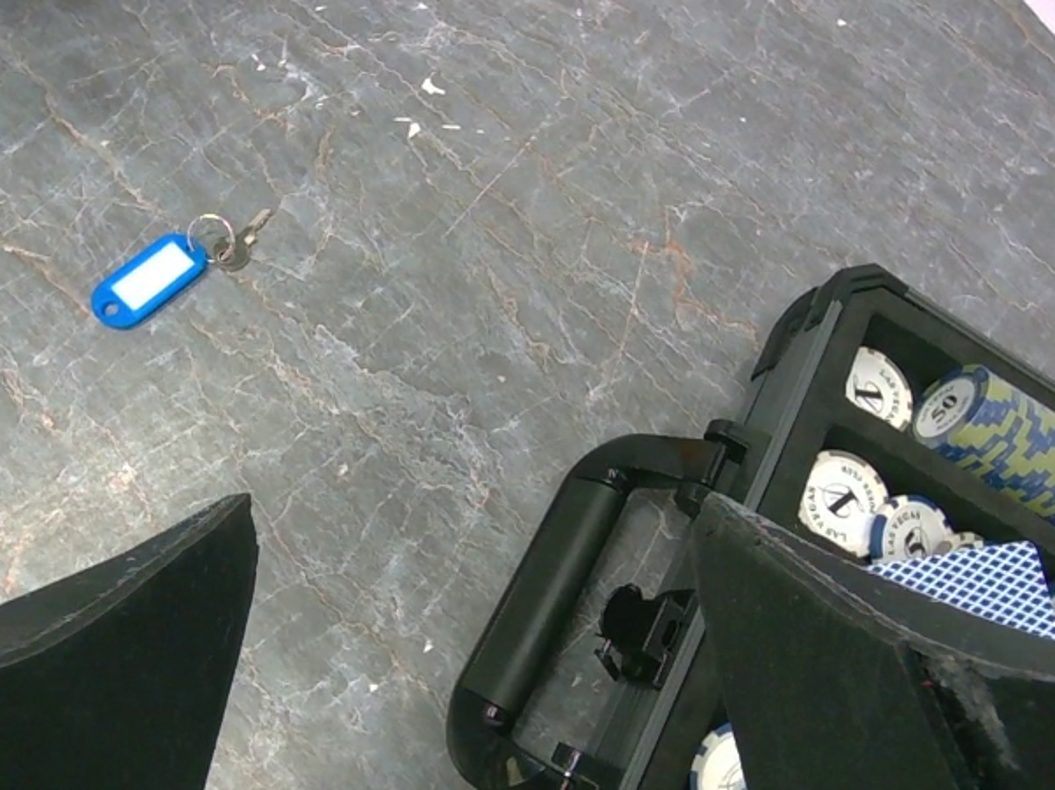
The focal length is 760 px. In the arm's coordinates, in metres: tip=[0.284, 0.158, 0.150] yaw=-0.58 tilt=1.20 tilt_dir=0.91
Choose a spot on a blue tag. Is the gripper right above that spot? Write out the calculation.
Blue tag: pixel (165, 267)
Going straight down, the gripper lands at: (403, 581)
Gap right in the picture ~ -0.097 m
Gap up in the picture ~ 0.118 m
Picture right, in the arm's axes = (cos(yaw), sin(yaw)) = (cos(-0.58), sin(-0.58)) = (0.836, -0.548)
Picture up, in the arm's axes = (-sin(yaw), cos(yaw)) = (0.548, 0.836)
Move = gap right * picture right + gap up * picture up = -0.097 * (0.836, -0.548) + 0.118 * (0.548, 0.836) = (-0.016, 0.152) m
Target = tip + move = (0.284, 0.158) + (-0.016, 0.152) = (0.268, 0.310) m
Length of the move = sqrt((-0.016)**2 + 0.152**2) = 0.153 m
Lined up (within 0.02 m)? 0.153 >= 0.02, so no
